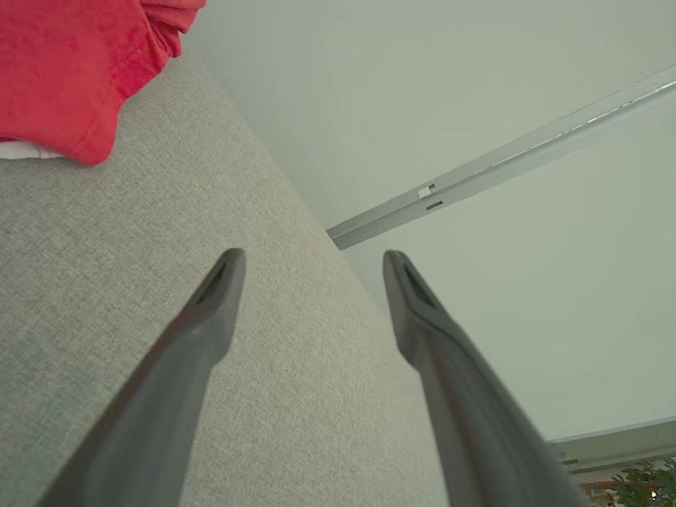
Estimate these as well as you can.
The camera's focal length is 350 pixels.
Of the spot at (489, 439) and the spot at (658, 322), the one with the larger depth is the spot at (658, 322).
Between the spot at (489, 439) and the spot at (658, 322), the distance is 1.138m.
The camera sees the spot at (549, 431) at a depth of 1.177m.
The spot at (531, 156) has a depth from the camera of 0.694m.
